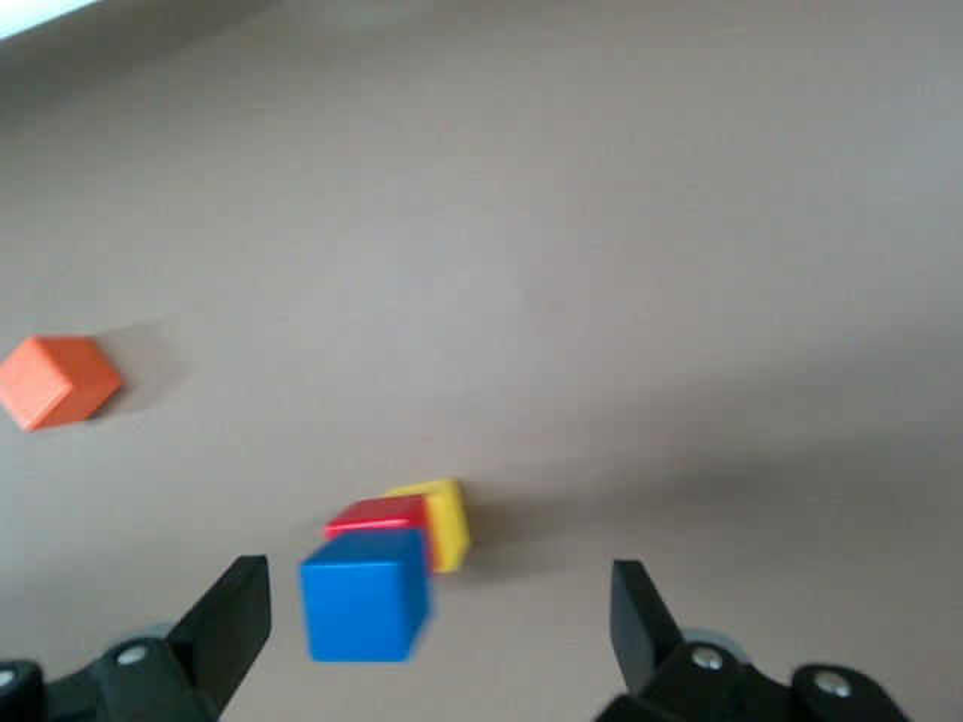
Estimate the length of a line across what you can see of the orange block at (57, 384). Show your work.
Actual size ≈ 7.1 cm
Edges: (22, 341), (85, 418)
Apparent size = √((85 - 22)² + (418 - 341)²) = 99 px
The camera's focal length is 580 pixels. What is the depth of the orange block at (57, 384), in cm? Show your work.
Depth = focal length × actual size / apparent size = 580 × 7.1 / 99 = 41.6 cm
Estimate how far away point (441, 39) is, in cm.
39.5
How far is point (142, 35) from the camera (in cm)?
42.9
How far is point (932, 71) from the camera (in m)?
0.350
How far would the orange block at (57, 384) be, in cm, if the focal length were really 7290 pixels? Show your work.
Depth = focal length × actual size / apparent size = 7290 × 7.1 / 99 = 522.8 cm
